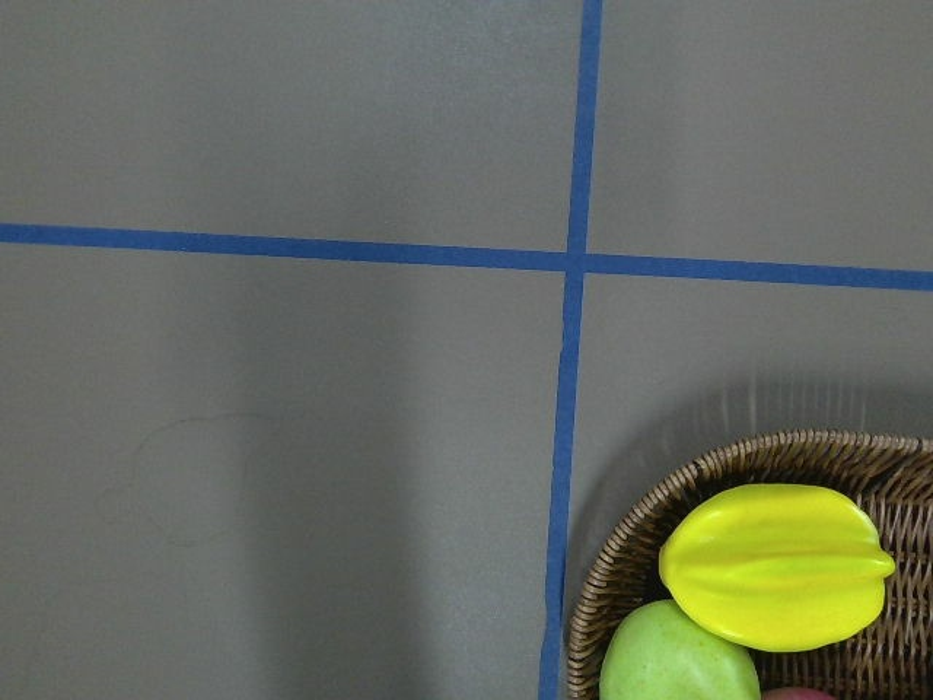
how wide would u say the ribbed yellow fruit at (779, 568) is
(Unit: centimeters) 10.2 cm
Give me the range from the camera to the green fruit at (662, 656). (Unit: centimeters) 30.5 cm
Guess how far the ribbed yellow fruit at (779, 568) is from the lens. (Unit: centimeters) 30.0 cm
